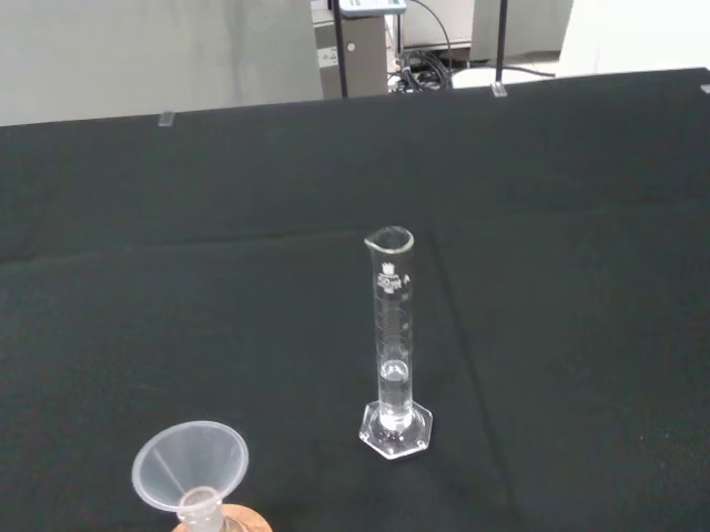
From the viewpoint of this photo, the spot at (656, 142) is 89 centimetres away.
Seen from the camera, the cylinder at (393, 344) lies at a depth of 49 centimetres.
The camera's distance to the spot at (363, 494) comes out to 52 centimetres.
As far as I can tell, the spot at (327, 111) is 101 centimetres from the camera.
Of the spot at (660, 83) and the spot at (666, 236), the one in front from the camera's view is the spot at (666, 236).
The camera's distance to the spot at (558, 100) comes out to 100 centimetres.
